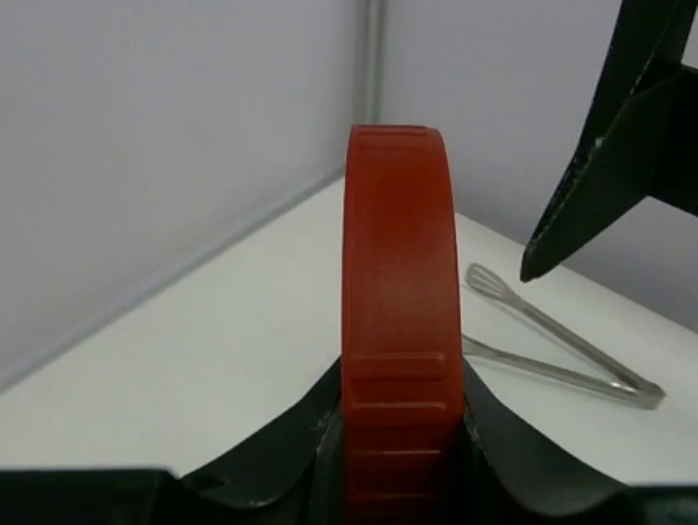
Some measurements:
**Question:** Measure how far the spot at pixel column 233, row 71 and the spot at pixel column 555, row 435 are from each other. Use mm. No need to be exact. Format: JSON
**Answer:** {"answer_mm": 548}

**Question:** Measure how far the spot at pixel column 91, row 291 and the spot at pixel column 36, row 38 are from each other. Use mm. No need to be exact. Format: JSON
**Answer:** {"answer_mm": 279}

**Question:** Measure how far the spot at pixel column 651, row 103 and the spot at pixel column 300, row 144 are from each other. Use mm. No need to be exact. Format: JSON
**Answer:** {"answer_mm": 728}

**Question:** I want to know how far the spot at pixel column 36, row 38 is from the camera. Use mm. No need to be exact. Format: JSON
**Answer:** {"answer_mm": 549}

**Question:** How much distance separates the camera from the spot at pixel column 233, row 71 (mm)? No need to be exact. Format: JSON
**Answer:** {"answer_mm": 734}

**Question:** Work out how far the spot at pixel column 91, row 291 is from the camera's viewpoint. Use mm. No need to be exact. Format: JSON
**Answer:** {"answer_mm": 712}

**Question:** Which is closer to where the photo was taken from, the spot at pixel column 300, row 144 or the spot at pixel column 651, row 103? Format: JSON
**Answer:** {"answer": "spot at pixel column 651, row 103"}

